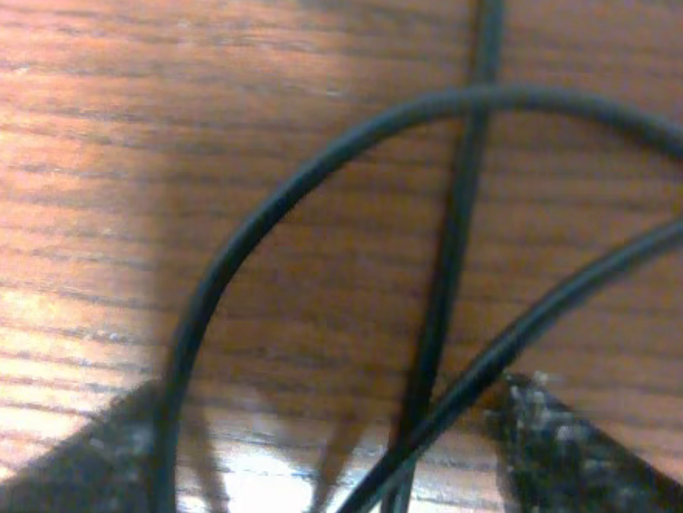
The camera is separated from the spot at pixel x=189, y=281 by 0.10 m.
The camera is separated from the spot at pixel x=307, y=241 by 0.10 m.
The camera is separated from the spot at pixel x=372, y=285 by 0.10 m.
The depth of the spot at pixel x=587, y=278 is 0.10 m.
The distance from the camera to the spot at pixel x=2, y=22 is 0.09 m.
